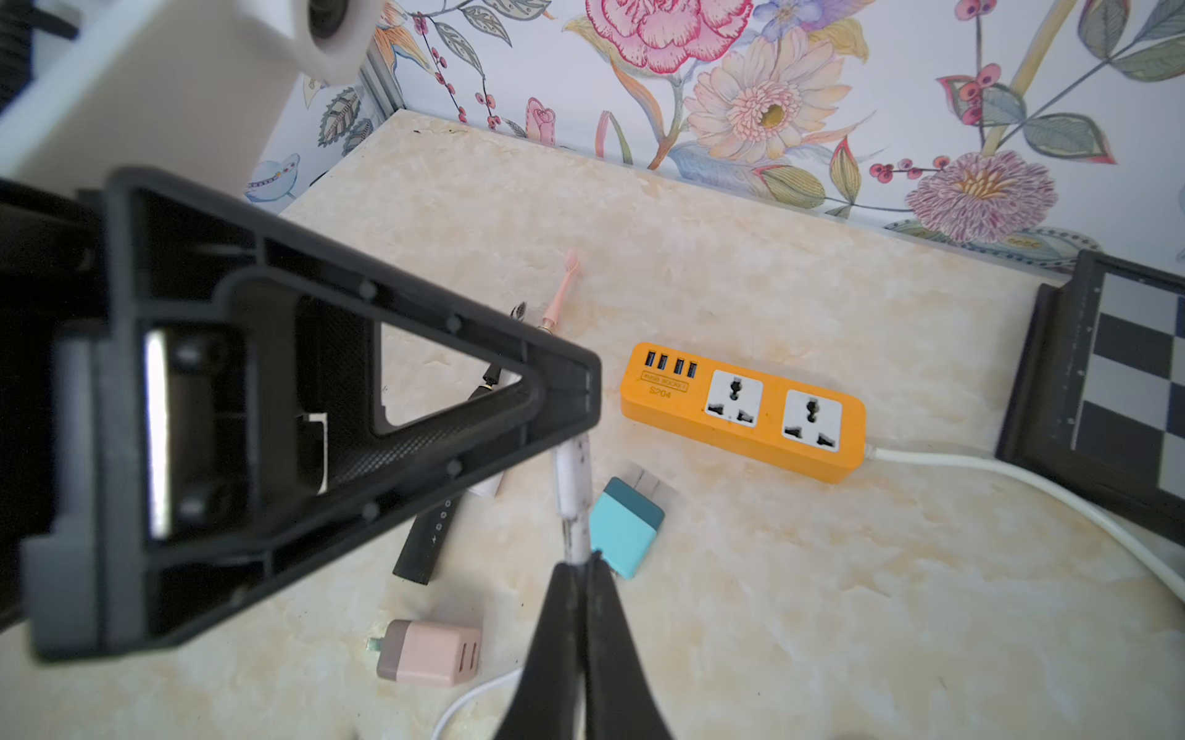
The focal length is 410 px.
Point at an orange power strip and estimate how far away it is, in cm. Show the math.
Pixel: (784, 422)
Endpoints: (733, 451), (758, 372)
Size in pixels = sqrt((758 - 733)^2 + (451 - 372)^2) = 83 px
Actual size: about 5.5 cm
Distance = focal length * actual size / size in pixels = 410 * 5.5 / 83 = 27.2 cm
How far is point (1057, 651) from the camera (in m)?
0.225
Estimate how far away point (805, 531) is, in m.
0.268
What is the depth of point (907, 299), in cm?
34.1
